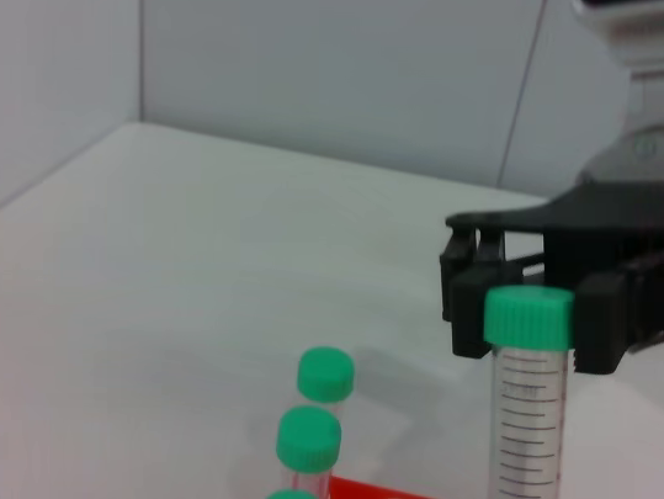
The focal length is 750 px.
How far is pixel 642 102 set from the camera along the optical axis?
325 millimetres

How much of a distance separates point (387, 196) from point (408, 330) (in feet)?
0.673

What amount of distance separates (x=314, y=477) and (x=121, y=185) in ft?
1.428

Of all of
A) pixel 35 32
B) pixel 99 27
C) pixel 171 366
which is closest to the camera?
pixel 171 366

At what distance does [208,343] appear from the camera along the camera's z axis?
1.500 feet

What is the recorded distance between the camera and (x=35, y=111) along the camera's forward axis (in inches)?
22.38

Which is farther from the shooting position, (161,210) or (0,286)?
(161,210)

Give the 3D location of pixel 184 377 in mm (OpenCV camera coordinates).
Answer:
(-84, 73, 427)

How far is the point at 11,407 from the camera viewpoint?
387 millimetres

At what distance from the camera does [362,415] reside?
16.64 inches

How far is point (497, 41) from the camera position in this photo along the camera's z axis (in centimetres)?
67.6

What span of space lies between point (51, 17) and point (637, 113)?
1.401ft

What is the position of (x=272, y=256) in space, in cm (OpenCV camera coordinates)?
(-4.4, 0.6, 55.8)

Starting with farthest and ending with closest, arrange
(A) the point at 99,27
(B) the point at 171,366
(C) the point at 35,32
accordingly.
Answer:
(A) the point at 99,27
(C) the point at 35,32
(B) the point at 171,366

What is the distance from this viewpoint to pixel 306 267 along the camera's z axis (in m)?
0.551

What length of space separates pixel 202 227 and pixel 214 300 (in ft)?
0.326

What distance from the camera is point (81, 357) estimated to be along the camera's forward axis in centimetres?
42.8

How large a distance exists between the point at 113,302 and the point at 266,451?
0.156 m

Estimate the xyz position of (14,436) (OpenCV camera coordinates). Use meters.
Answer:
(-0.157, 0.093, 0.370)

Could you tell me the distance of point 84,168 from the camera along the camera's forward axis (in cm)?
63.1

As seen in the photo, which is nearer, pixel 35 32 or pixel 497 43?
pixel 35 32

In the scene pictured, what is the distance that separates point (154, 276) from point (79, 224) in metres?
0.086

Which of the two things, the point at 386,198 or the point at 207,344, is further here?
the point at 386,198
